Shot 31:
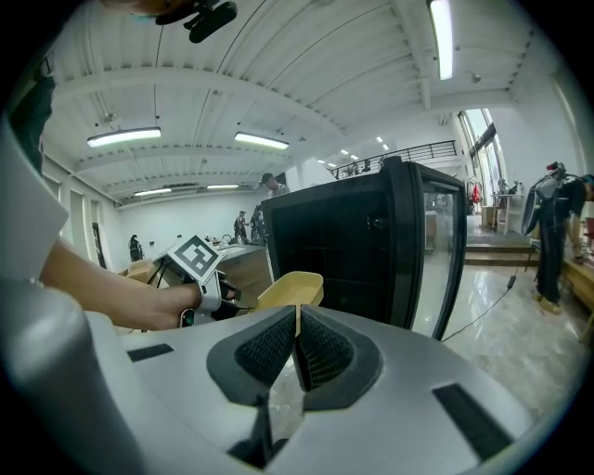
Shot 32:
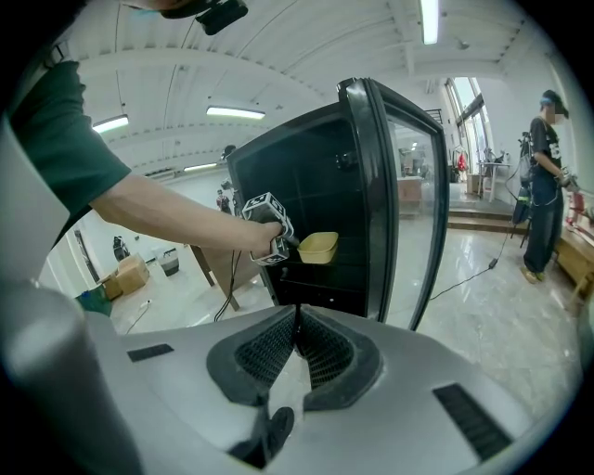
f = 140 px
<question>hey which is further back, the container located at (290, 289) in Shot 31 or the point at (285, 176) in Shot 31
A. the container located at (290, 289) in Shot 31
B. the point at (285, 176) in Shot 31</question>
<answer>B</answer>
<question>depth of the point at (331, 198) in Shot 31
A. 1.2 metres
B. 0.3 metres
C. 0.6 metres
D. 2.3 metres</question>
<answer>B</answer>
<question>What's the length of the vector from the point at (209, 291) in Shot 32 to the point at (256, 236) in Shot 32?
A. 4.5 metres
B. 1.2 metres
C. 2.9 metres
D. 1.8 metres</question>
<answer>D</answer>
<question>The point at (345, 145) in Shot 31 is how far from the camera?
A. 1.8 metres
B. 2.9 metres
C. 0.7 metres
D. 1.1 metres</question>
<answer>B</answer>
